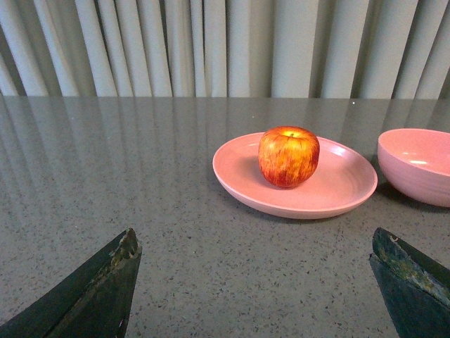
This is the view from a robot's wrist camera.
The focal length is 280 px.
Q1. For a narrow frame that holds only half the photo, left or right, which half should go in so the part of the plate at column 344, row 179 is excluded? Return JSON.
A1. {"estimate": "left"}

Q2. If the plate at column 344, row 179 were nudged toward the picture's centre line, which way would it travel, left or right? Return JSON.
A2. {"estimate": "left"}

